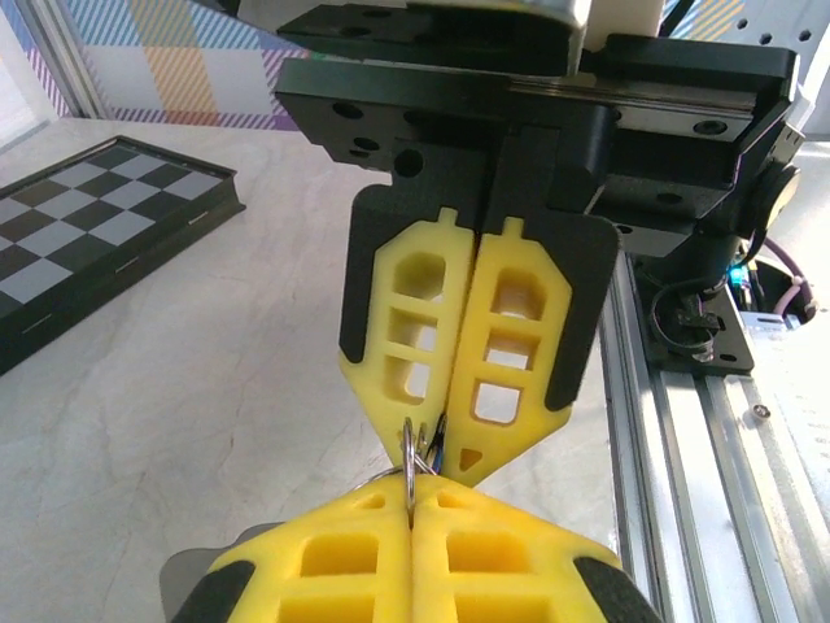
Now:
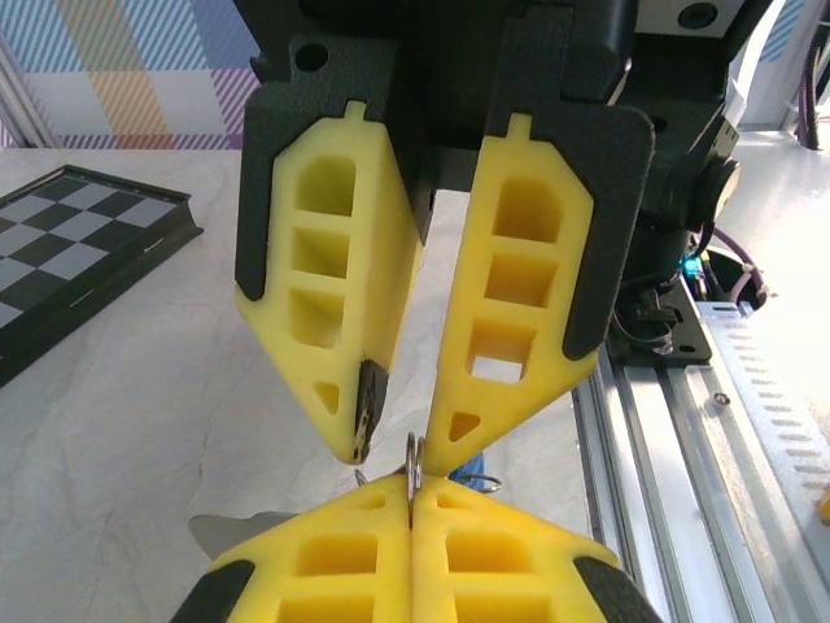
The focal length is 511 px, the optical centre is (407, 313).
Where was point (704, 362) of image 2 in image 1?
[745, 373]
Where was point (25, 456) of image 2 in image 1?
[67, 410]
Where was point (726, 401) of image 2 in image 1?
[767, 414]
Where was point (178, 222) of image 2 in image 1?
[222, 197]
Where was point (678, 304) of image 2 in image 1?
[722, 312]
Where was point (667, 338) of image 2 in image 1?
[708, 345]
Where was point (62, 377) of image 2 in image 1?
[105, 338]
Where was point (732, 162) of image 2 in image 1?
[791, 168]
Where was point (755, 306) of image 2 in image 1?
[802, 321]
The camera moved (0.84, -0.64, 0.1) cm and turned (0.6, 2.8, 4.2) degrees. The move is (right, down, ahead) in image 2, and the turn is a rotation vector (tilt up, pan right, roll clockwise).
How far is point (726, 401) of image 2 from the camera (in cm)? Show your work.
Match in image 1: (767, 414)
Lens distortion: small
Without the rotation = (767, 414) rotated by (-0.6, -2.8, -4.2) degrees = (738, 391)
Shift in x = 738 - 726 = 12 px
Pixels from centre = 738 - 407 = 331 px
Depth = (focal length * move right - pixels from centre * move ahead) / shift = (511 * 0.84 - 331 * 0.1) / 12 = (429.24 - 33.1) / 12 = 396.14 / 12 = 33.0 cm
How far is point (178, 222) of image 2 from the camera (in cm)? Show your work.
Match in image 1: (222, 197)
Lens distortion: small
Without the rotation = (222, 197) rotated by (-0.6, -2.8, -4.2) degrees = (186, 215)
Shift in x = 186 - 178 = 8 px, too small to triangulate
Depth ~ 48.2 cm
